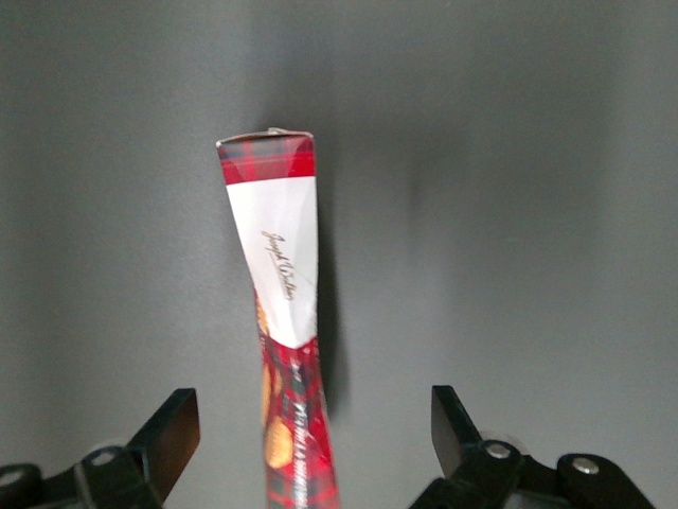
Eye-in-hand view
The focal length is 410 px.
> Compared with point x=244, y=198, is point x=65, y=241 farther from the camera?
Yep.
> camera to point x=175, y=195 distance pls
Around 10.5 inches.
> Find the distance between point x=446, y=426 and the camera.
Around 4.9 inches.
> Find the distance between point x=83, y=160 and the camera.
Around 10.1 inches.
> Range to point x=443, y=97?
Around 10.6 inches.
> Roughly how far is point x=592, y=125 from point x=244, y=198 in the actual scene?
Around 9.9 inches.
